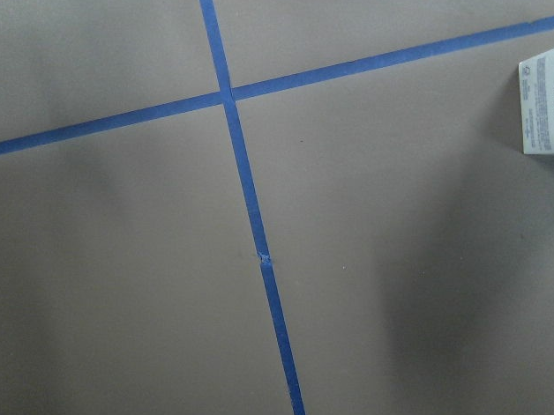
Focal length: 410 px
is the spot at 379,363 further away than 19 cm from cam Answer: Yes.
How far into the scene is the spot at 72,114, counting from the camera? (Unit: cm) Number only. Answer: 32.8
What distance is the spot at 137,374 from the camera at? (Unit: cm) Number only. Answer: 35.5
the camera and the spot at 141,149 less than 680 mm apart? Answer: Yes.
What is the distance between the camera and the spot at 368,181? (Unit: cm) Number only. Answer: 32.5
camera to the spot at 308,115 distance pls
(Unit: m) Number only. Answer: 0.320
